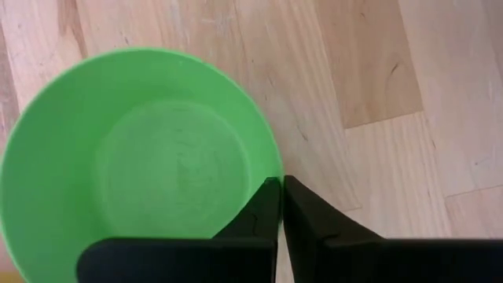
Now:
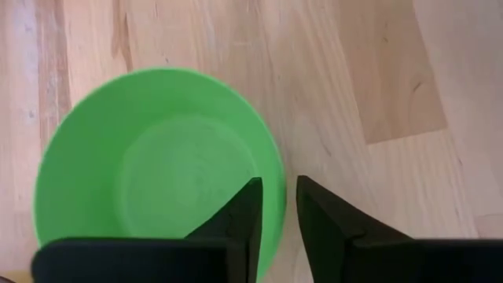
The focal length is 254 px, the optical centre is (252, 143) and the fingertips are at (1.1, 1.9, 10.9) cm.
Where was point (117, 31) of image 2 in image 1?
[63, 5]
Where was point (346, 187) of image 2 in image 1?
[323, 173]
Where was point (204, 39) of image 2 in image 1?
[168, 16]
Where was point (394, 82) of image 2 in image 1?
[372, 63]
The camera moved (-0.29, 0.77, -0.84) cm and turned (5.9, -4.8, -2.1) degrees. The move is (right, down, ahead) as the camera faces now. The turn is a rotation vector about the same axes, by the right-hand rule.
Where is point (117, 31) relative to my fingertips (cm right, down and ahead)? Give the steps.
Same point in image 1: (63, 5)
Lens distortion: small
With the camera's turn undone = (63, 5) rotated by (-5.9, 4.8, 2.1) degrees = (106, 38)
Disparity in x = 106 - 117 = -11 px
Pixels from centre = 106 - 252 = -146 px
Depth = (focal length × move right - pixels from centre × move ahead) / disparity = (254 × (-0.29) - (-146) × (-0.84)) / (-11) = (-73.66 - 122.64) / (-11) = -196.3 / (-11) = 17.8 cm
Right of the camera = (x - centre x) × depth / focal length = (117 - 252) × 17.8 / 254 = -9.5 cm
Down from the camera = (y - centre y) × depth / focal length = (31 - 143) × 17.8 / 254 = -7.8 cm
Offset = (right, down, depth) - fingertips = (-9.5, -7.8, 17.8) - (1.1, 1.9, 10.9) = (-10.6, -9.7, 6.9) cm
Between the fingers? no
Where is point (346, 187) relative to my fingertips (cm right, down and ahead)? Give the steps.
Same point in image 1: (323, 173)
Lens distortion: small
With the camera's turn undone = (323, 173) rotated by (-5.9, 4.8, 2.1) degrees = (346, 204)
Disparity in y = 204 - 187 = 17 px
Pixels from centre = 204 - 143 = 61 px
Depth = (focal length × move down - pixels from centre × move ahead) / disparity = (254 × 0.77 - 61 × (-0.84)) / 17 = (195.58 - (-51.24)) / 17 = 246.82 / 17 = 14.5 cm
Right of the camera = (x - centre x) × depth / focal length = (346 - 252) × 14.5 / 254 = 5.4 cm
Down from the camera = (y - centre y) × depth / focal length = (187 - 143) × 14.5 / 254 = 2.5 cm
Offset = (right, down, depth) - fingertips = (5.4, 2.5, 14.5) - (1.1, 1.9, 10.9) = (4.3, 0.6, 3.6) cm
Between the fingers? no
